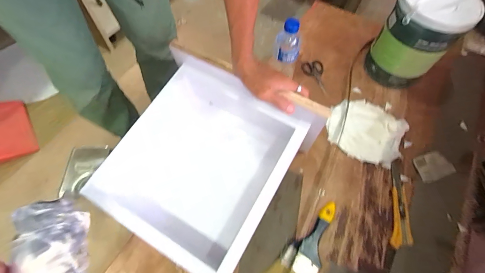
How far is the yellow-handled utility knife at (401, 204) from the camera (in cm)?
55.3
